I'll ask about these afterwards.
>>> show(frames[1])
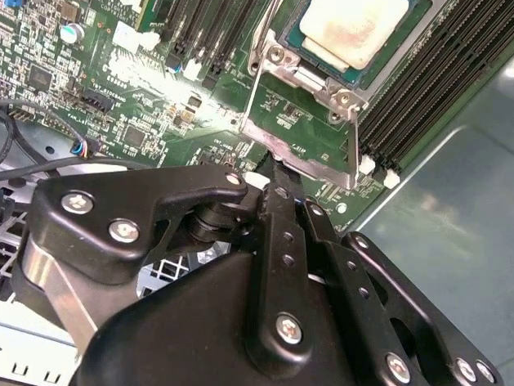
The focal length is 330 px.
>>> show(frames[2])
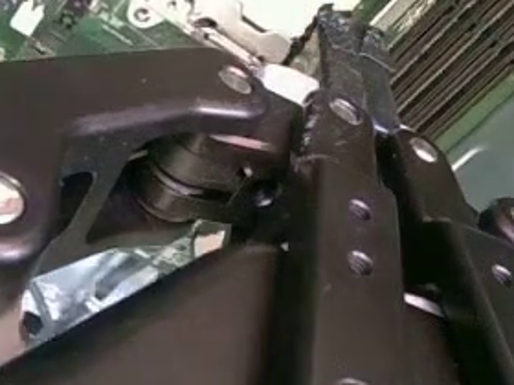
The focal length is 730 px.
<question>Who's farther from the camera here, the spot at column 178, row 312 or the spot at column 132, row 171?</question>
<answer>the spot at column 132, row 171</answer>
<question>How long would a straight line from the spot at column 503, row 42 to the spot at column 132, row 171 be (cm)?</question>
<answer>16.7 centimeters</answer>
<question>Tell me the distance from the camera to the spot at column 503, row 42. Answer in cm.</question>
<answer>23.5 centimeters</answer>
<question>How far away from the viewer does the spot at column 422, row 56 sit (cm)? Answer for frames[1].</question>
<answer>17.4 centimeters</answer>
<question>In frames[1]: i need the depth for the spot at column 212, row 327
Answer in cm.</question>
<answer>6.2 centimeters</answer>
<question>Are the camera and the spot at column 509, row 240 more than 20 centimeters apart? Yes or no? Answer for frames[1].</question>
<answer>no</answer>
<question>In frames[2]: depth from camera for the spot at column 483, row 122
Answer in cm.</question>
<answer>25.5 centimeters</answer>
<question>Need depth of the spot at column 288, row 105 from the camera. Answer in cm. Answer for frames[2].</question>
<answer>12.4 centimeters</answer>
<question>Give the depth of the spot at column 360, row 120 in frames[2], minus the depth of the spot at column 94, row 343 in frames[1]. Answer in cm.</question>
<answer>7.4 centimeters</answer>
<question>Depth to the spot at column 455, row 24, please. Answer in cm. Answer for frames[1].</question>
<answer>16.6 centimeters</answer>
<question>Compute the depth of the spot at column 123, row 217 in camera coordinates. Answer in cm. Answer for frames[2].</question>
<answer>10.6 centimeters</answer>
